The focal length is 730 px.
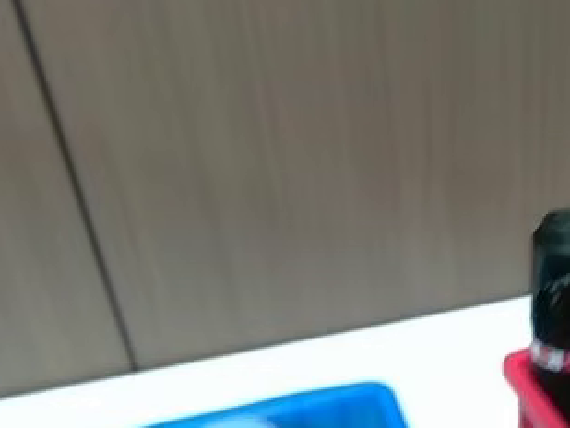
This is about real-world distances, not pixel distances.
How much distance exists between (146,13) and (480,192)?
258 mm

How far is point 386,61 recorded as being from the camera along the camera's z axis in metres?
0.486

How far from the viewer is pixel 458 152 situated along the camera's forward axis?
0.517m

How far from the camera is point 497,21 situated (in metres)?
0.483

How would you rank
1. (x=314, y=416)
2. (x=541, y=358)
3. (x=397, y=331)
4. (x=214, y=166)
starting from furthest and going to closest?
1. (x=397, y=331)
2. (x=214, y=166)
3. (x=314, y=416)
4. (x=541, y=358)

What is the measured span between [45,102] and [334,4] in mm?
185

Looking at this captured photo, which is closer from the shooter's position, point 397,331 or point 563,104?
point 563,104

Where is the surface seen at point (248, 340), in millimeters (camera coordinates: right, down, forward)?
(-27, 96, 558)

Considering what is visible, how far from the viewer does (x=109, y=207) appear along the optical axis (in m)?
0.502

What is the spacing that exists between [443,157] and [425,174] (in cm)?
1.8

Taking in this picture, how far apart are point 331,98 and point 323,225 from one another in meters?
0.092

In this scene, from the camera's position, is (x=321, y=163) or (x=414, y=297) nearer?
(x=321, y=163)

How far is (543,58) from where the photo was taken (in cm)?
49.6

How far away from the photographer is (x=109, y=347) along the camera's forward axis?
0.544 m

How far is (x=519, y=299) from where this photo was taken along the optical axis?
1.886 feet

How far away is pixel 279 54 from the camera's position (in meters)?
0.476

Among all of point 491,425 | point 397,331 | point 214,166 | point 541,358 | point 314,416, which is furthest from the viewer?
point 397,331

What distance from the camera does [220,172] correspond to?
0.503m

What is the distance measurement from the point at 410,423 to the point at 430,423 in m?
0.013

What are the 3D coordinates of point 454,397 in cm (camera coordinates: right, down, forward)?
(11.5, 12.5, 47.6)

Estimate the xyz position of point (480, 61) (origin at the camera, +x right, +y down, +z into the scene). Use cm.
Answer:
(13.4, -10.4, 49.3)

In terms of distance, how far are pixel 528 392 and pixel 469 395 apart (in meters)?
0.118

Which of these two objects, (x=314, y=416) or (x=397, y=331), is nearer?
(x=314, y=416)
